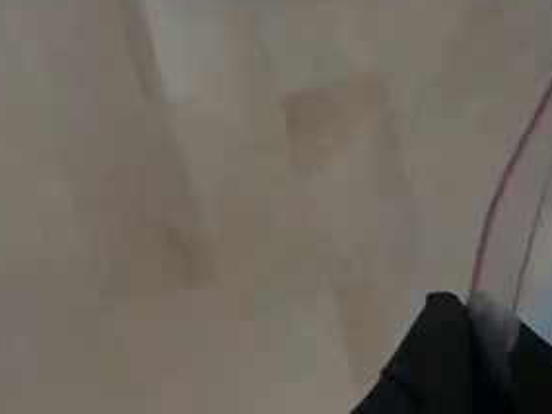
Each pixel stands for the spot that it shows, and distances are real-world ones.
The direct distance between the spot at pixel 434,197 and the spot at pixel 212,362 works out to 11 cm.
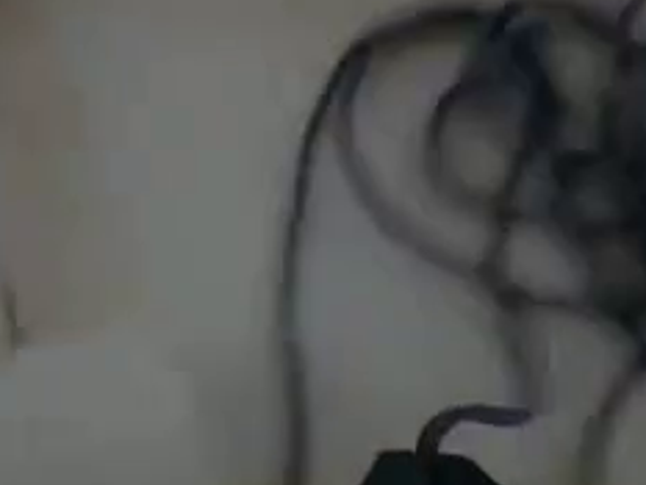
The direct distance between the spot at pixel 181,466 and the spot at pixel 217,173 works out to 5 cm.
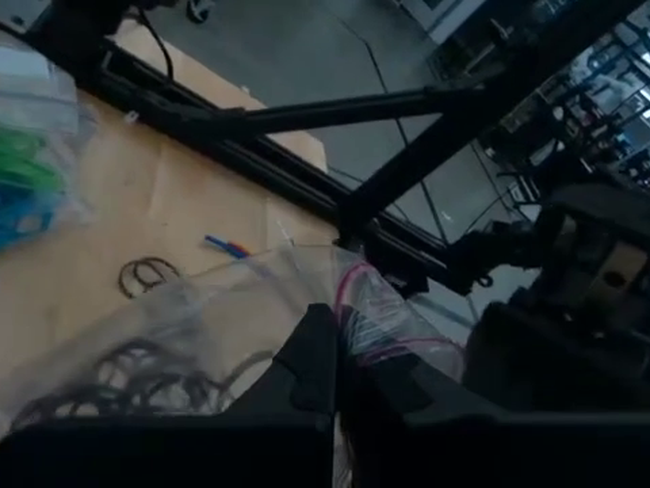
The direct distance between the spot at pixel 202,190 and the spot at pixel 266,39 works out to 269 cm.
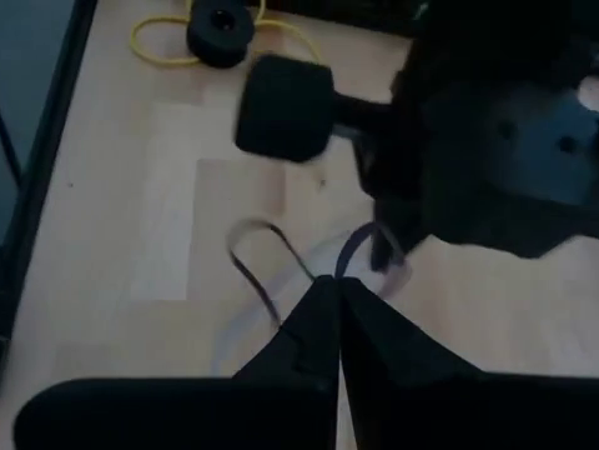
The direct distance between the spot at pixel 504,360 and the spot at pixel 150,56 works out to 46 cm.
